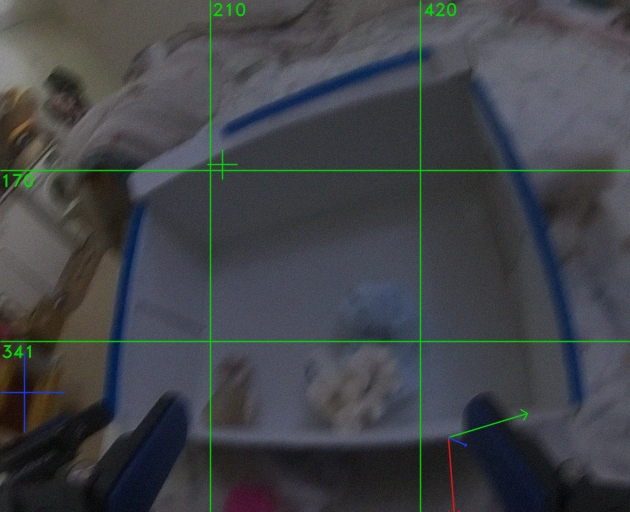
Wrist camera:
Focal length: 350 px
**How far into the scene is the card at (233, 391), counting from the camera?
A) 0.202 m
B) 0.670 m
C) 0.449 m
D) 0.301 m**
D) 0.301 m

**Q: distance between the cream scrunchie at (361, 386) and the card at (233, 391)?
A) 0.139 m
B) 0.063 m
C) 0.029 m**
A) 0.139 m

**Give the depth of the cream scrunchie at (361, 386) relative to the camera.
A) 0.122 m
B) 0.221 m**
B) 0.221 m

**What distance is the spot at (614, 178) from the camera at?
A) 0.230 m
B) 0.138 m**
A) 0.230 m

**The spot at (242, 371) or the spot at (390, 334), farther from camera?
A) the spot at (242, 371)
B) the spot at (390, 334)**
A) the spot at (242, 371)

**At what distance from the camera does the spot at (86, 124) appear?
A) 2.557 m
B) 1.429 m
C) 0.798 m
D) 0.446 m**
C) 0.798 m

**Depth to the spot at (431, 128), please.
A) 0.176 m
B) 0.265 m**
B) 0.265 m

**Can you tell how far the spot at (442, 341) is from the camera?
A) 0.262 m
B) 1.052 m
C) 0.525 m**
A) 0.262 m

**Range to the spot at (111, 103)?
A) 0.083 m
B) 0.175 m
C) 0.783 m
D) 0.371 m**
C) 0.783 m

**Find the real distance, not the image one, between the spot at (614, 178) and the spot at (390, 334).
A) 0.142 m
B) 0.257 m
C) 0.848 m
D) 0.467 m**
B) 0.257 m

